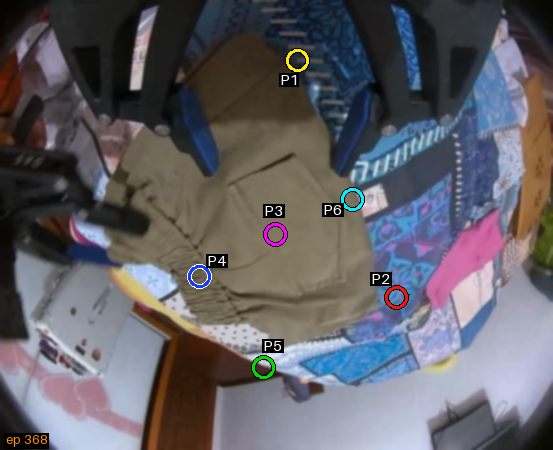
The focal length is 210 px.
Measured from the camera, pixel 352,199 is 0.134 m away.
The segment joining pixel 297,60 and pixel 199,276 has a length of 0.171 m.
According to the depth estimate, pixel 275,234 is 0.138 m from the camera.
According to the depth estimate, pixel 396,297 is 0.255 m from the camera.
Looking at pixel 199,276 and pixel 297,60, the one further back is pixel 199,276.
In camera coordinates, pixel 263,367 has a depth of 1.583 m.
